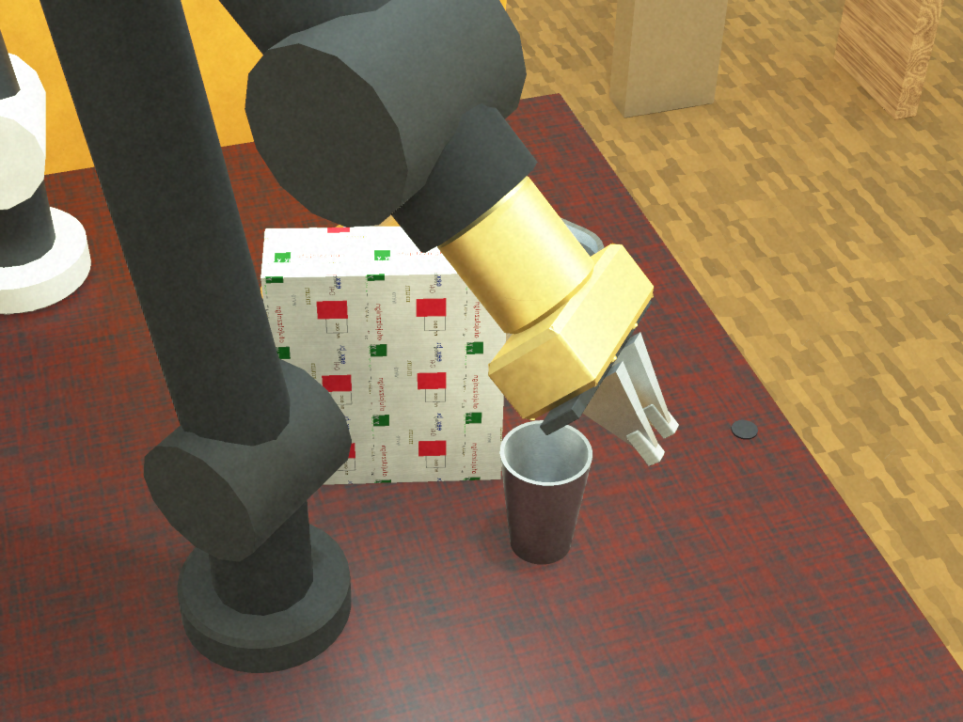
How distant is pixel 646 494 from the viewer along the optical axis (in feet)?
3.810

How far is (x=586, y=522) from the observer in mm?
1138

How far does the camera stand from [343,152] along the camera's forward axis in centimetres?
66.9

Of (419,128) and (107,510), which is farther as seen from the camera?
(107,510)

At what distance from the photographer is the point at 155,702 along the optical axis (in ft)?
3.301

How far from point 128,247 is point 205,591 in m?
0.294

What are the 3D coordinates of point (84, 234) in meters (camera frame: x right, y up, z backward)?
(-0.362, 0.115, -1.350)

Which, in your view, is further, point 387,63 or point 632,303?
point 632,303

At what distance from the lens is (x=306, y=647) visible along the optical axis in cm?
101.9

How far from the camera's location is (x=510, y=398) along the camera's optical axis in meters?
0.704

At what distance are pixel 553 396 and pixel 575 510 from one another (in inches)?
15.43

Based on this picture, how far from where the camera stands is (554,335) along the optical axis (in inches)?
26.66

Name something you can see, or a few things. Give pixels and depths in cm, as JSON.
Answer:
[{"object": "cup", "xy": [544, 504], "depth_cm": 105.1}, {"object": "coin", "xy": [744, 430], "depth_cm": 121.5}]

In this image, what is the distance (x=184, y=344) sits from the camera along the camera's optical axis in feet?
2.871

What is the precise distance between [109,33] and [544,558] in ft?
1.704

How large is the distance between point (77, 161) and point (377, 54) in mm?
1159

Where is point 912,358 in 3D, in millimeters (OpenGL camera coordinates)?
(711, 4, -2440)

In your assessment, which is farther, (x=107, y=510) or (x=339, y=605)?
(x=107, y=510)
